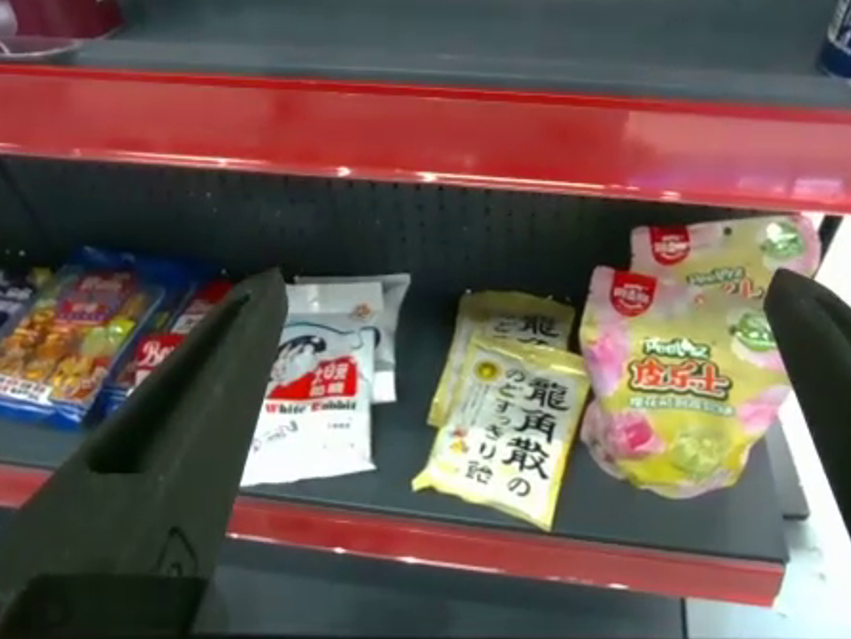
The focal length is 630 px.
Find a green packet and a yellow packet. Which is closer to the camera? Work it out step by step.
Green packet: at (695, 359), depth ≈ 50.0 cm
Yellow packet: at (506, 418), depth ≈ 61.2 cm
Comparison: 50.0 < 61.2
Answer: green packet
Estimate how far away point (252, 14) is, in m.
0.31
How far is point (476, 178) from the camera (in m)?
0.26
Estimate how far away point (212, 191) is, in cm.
70.9
